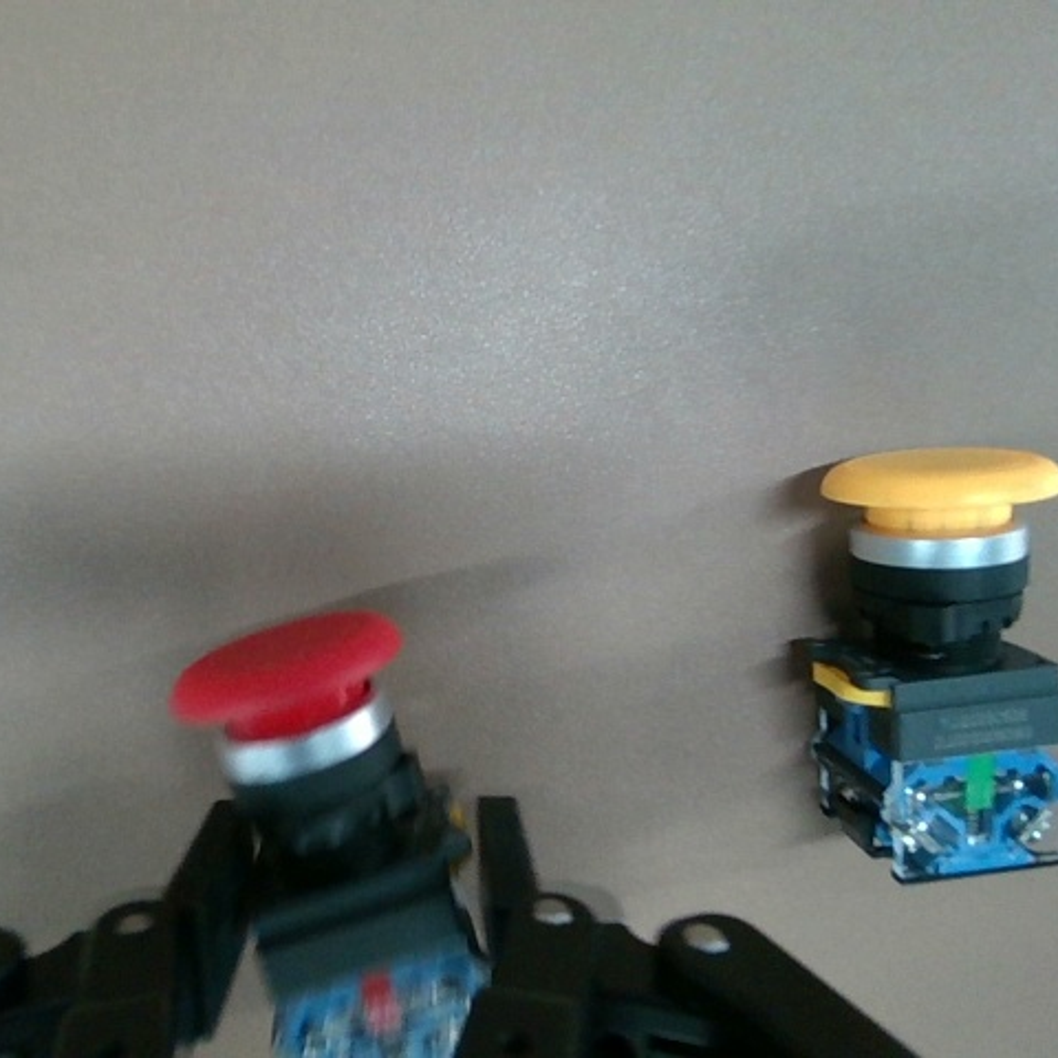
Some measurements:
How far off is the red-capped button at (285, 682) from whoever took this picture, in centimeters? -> Around 13.8 centimeters.
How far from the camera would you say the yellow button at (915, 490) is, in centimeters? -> Maybe 14.7 centimeters.
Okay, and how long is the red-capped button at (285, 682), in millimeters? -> My estimate is 39 millimeters.
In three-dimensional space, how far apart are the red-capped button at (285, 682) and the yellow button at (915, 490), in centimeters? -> 11.3 centimeters
